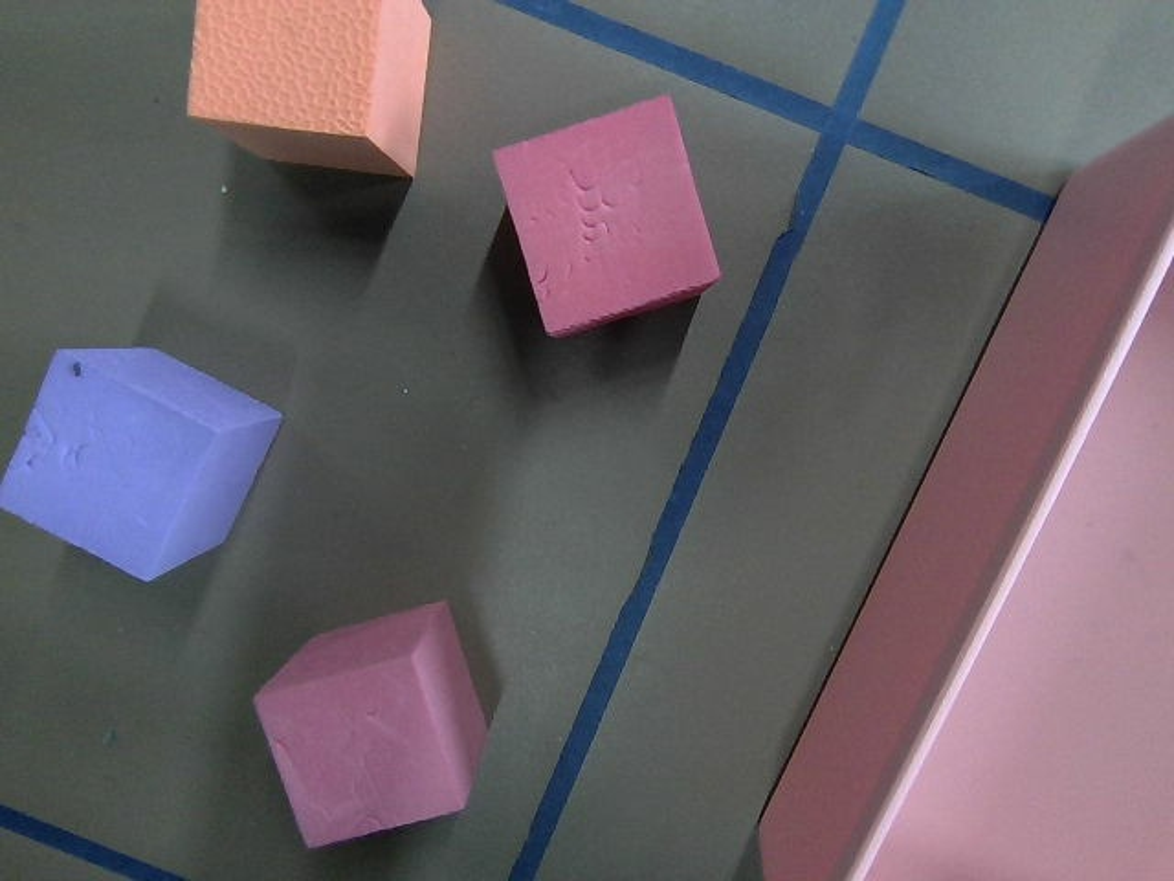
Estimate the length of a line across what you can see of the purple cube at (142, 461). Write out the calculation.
Physical span ≈ 8.1 cm
Edge pixels: (33, 406), (240, 510)
Span in pixels = √((240 − 33)² + (510 − 406)²) = 232 px
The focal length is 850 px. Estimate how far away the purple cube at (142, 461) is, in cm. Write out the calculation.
Depth = focal length × physical span / span in pixels = 850 × 8.1 / 232 = 29.7 cm
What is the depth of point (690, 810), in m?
0.353
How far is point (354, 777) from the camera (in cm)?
29.4
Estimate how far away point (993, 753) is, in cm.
34.5
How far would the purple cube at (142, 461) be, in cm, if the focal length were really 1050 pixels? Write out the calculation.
Depth = focal length × physical span / span in pixels = 1050 × 8.1 / 232 = 36.7 cm
